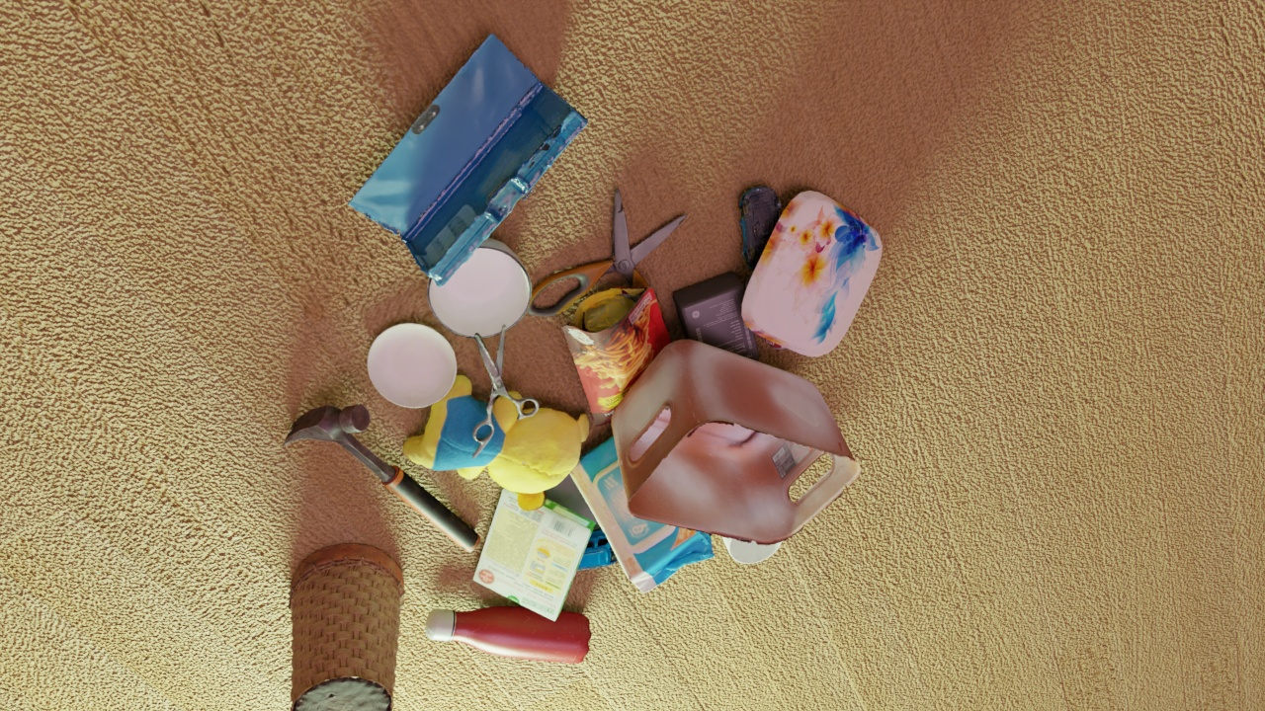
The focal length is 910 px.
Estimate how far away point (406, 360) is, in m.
1.063
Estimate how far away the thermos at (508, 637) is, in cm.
131.5
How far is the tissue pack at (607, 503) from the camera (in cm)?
117.7
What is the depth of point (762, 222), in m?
1.080
